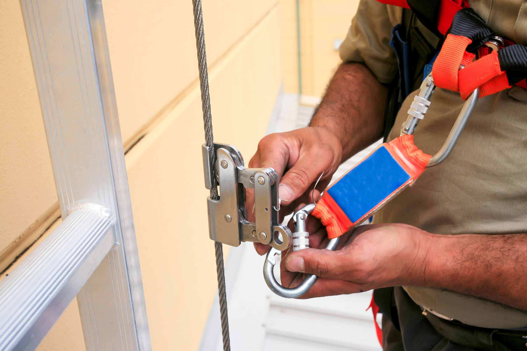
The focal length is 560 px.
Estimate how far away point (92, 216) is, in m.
0.417
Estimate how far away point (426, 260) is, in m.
0.580
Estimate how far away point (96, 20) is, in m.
0.395
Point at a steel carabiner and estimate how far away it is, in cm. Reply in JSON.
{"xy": [297, 245], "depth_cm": 57.4}
